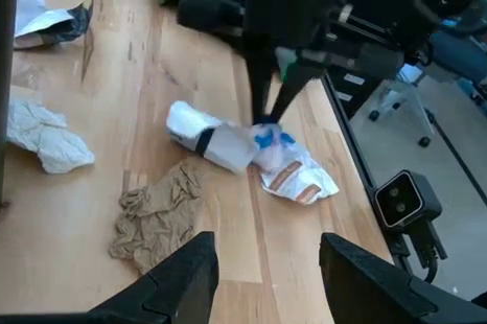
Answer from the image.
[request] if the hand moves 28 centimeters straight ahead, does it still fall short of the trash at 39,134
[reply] no
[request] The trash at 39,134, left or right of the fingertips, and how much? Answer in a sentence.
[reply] The side offset from the fingertips to the trash at 39,134 works out to 14.3 centimeters to the left.
